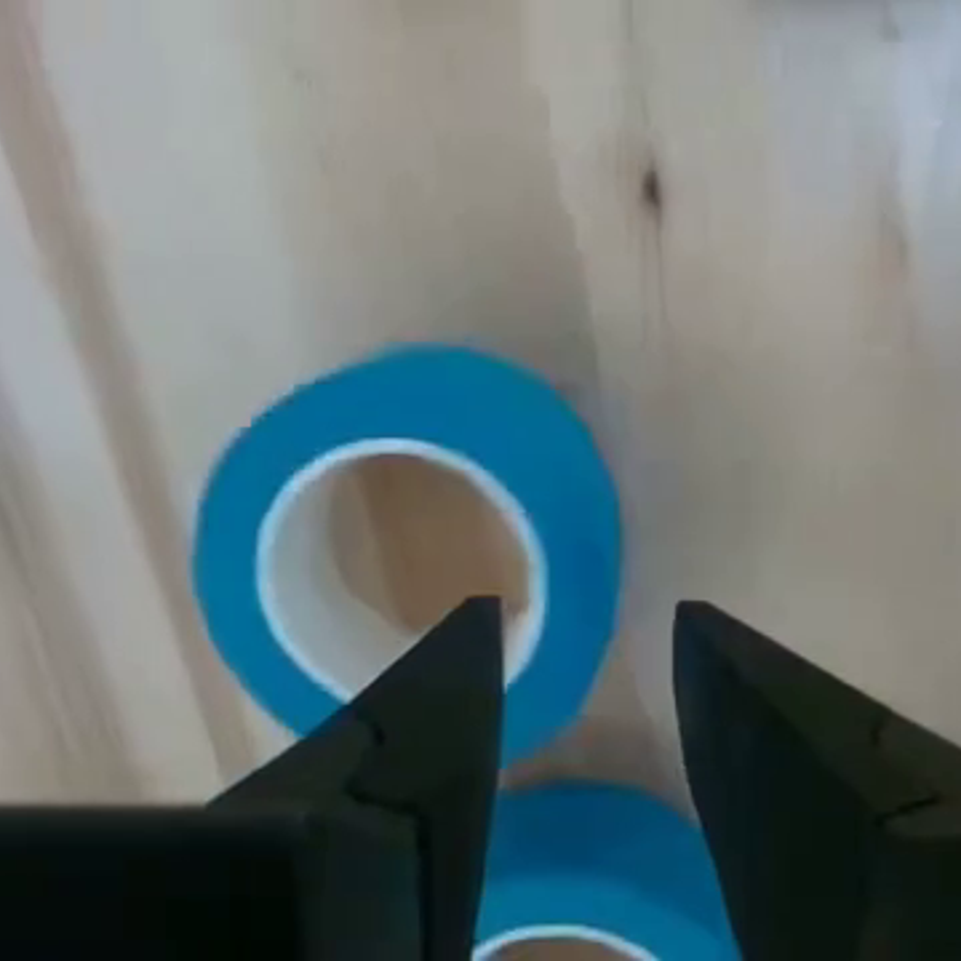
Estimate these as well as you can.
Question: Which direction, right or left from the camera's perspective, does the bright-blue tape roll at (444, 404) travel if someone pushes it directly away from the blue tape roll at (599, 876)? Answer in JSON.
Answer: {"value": "left"}

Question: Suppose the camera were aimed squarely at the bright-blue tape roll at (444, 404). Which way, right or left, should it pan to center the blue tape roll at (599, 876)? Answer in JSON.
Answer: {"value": "right"}

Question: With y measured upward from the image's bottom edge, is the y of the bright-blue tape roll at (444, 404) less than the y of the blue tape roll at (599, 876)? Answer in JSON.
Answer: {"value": "no"}

